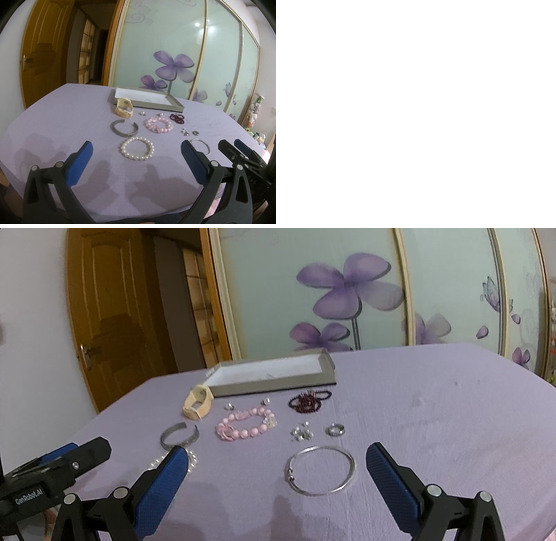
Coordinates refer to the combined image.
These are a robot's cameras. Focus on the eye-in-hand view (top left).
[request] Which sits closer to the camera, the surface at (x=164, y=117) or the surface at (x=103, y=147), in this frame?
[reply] the surface at (x=103, y=147)
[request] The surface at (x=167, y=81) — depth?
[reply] 94.0 cm
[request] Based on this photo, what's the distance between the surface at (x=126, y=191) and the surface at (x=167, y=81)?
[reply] 95.5 cm
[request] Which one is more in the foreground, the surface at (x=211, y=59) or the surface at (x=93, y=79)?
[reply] the surface at (x=211, y=59)
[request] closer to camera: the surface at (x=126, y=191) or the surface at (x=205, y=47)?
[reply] the surface at (x=126, y=191)
